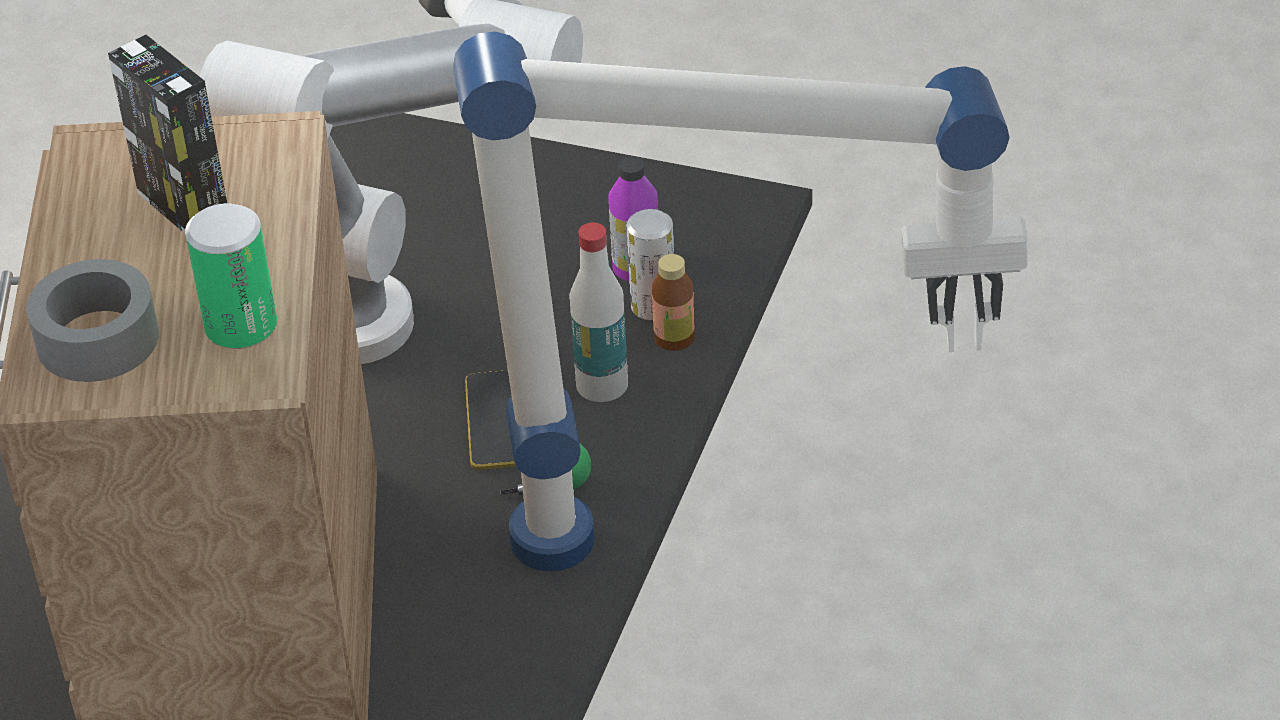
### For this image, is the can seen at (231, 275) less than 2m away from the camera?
no

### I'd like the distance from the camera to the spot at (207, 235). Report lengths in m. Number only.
2.38

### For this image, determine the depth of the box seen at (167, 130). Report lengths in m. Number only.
2.47

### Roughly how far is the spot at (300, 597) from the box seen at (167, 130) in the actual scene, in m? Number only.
0.45

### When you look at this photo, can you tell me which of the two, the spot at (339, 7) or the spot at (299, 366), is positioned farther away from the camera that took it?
spot at (339, 7)

